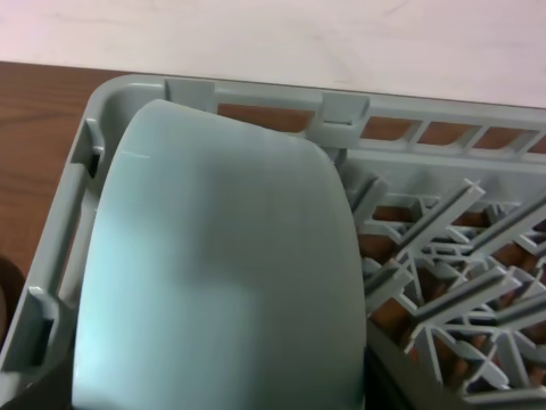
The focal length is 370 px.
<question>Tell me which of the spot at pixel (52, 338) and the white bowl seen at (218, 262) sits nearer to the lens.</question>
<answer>The white bowl seen at (218, 262).</answer>
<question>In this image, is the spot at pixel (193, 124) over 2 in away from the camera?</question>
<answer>Yes.</answer>
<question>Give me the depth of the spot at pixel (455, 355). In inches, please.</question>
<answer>9.6 in.</answer>
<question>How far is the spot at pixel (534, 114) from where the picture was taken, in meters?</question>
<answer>0.244 m.</answer>
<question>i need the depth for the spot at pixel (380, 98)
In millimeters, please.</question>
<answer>233 mm.</answer>
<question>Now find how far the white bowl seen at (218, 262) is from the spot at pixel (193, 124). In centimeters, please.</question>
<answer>3.5 cm.</answer>
